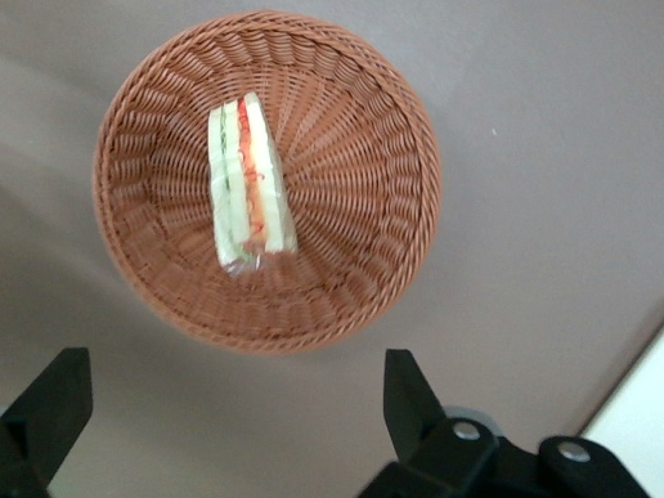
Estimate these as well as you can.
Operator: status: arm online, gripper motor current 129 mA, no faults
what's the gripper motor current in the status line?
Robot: 129 mA
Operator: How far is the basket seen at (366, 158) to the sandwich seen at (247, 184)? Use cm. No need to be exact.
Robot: 13 cm
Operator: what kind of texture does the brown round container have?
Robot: It has a woven, wicker-like texture.
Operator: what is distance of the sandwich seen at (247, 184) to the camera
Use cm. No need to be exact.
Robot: 38 cm
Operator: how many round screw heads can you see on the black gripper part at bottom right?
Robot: Two
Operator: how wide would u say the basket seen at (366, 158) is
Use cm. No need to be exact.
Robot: 29 cm
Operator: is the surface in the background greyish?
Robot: Yes, the background surface is grey.
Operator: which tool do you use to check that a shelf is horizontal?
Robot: A spirit level
